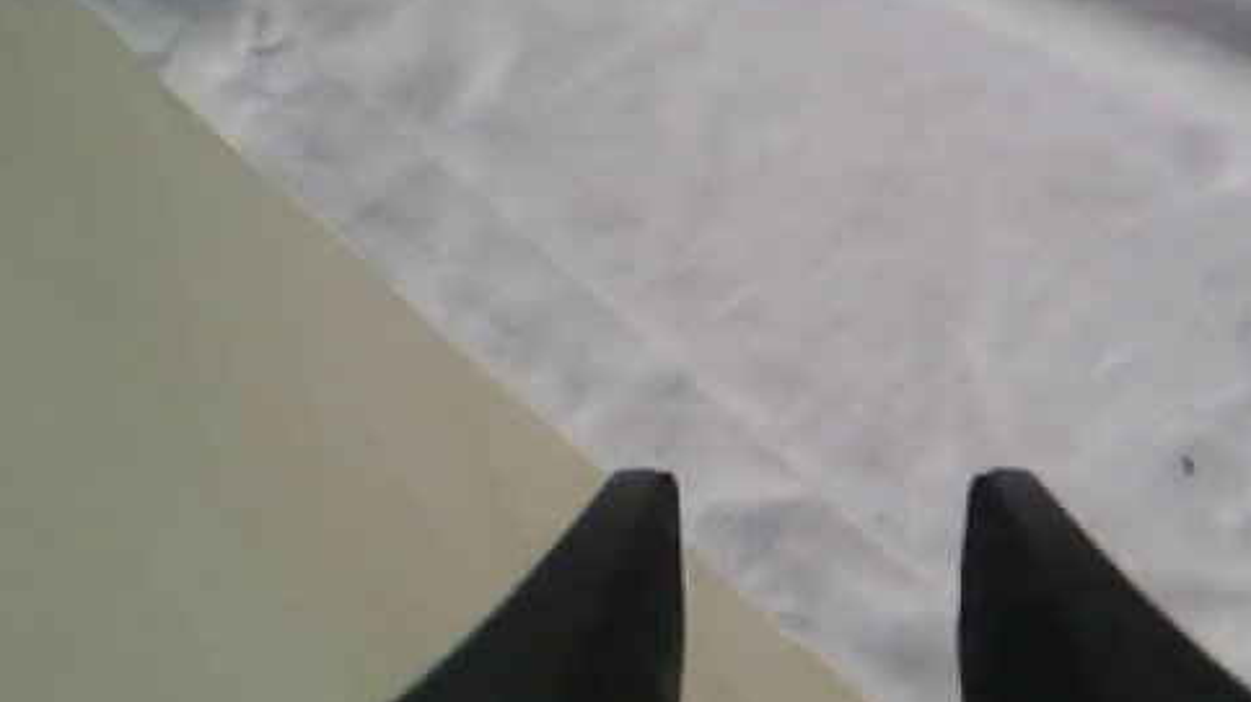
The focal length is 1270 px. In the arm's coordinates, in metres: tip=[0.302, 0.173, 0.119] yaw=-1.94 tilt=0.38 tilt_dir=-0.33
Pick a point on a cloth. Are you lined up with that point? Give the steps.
Cloth: at (887, 66)
Where the gripper would land: (811, 386)
Gap right in the image: about 0.013 m
Gap up in the image: about 0.065 m
Image right, in the arm's axes = (cos(yaw), sin(yaw)) = (cos(-1.94), sin(-1.94)) = (-0.361, -0.933)
Image up, in the arm's axes = (-sin(yaw), cos(yaw)) = (0.933, -0.361)
Move = gap right * image right + gap up * image up = 0.013 * (-0.361, -0.933) + 0.065 * (0.933, -0.361) = (0.056, -0.036) m
Target = tip + move = (0.302, 0.173) + (0.056, -0.036) = (0.358, 0.137) m
Length of the move = sqrt(0.056^2 + (-0.036)^2) = 0.067 m
Lined up (within 0.02 m)? 0.067 >= 0.02, so no
